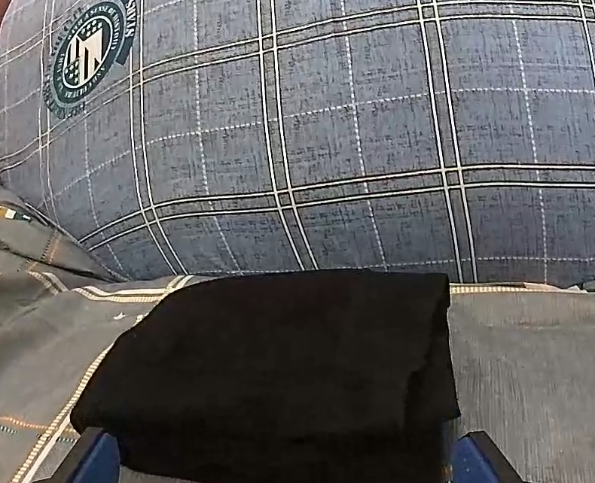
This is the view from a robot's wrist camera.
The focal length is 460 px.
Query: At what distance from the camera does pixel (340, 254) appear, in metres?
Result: 0.452
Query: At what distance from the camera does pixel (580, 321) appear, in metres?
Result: 0.301
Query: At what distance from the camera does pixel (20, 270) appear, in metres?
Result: 0.457
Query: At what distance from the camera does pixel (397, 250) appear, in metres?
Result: 0.434
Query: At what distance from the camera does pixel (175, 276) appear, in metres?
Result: 0.499
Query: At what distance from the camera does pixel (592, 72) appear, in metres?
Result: 0.338
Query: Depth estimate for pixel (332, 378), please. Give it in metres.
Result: 0.224
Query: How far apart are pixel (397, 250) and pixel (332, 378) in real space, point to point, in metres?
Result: 0.232
